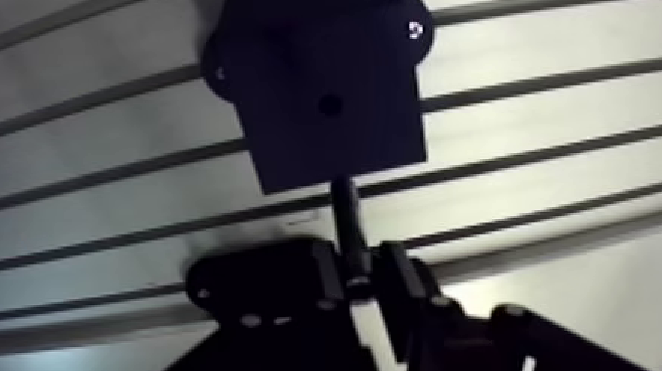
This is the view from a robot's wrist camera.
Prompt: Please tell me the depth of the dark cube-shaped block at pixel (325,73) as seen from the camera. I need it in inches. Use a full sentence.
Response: Relative to the camera, the dark cube-shaped block at pixel (325,73) sits at a depth of 8.7 in.

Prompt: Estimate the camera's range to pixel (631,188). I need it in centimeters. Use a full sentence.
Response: From where the picture was taken, pixel (631,188) is about 36.3 cm away.

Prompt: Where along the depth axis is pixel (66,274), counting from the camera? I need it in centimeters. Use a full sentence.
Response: In this image, the depth of pixel (66,274) is roughly 36.4 cm.

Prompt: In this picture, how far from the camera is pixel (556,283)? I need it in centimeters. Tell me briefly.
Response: From the lens, pixel (556,283) is about 39.4 cm away.

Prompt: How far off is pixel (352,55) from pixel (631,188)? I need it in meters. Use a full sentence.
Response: In the real scene, pixel (631,188) and pixel (352,55) are separated by 0.256 m, point to point.

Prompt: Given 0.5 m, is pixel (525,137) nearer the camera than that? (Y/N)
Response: Y

